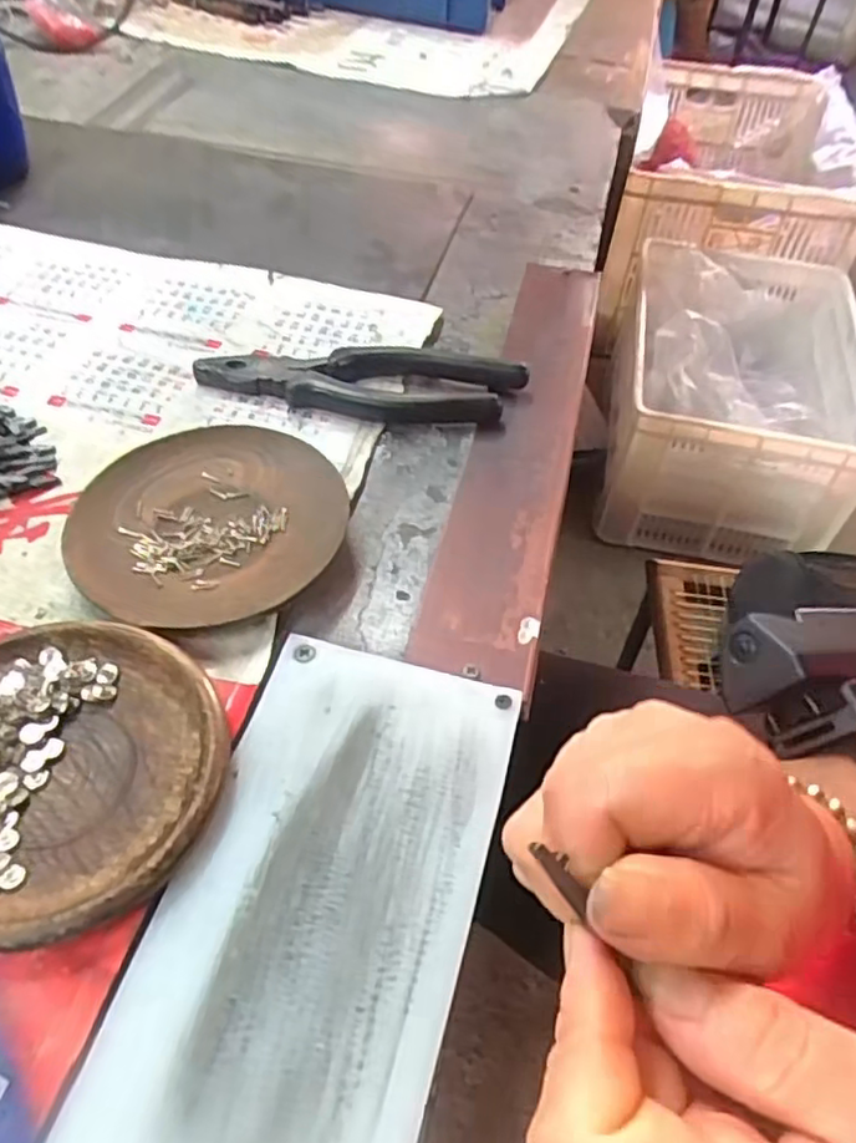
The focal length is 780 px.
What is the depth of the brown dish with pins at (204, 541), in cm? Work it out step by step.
Edges: (64, 526), (348, 526)
Physical size parallel to the image plane ~ 12.4 cm
Apparent size = 348 - 64 = 284 px
Depth = focal length * physical size / apparent size = 780 * 12.4 / 284 = 34.1 cm
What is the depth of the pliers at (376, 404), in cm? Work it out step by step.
Edges: (193, 377), (528, 384)
Physical size parallel to the image plane ~ 17.5 cm
Apparent size = sqrt((528 - 193)**2 + (384 - 377)**2) = 335 px
Depth = focal length * physical size / apparent size = 780 * 17.5 / 335 = 40.7 cm
